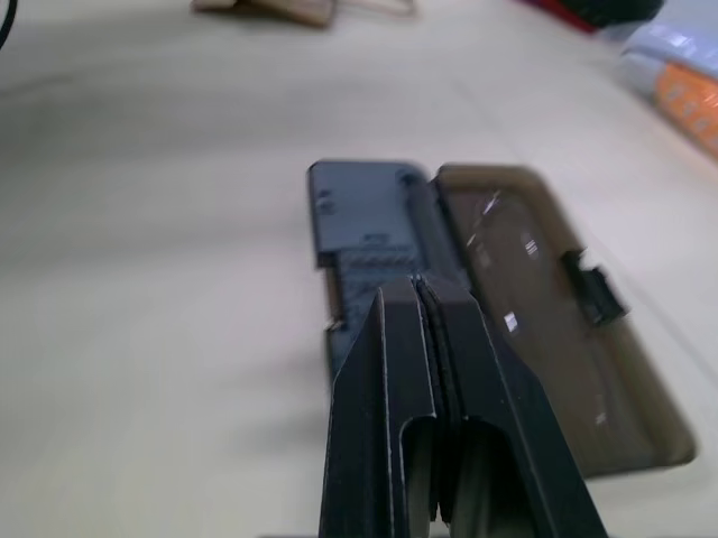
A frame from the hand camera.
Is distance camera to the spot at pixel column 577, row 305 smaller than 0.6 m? Yep.
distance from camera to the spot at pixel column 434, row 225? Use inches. 10.7 in, roughly.
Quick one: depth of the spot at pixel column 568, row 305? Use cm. The camera is 25.6 cm from the spot at pixel column 568, row 305.
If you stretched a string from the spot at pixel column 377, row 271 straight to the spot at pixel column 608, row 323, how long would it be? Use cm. Looks like 13.6 cm.
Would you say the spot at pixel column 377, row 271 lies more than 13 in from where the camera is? Nope.
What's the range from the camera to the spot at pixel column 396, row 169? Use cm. Roughly 30.0 cm from the viewpoint.
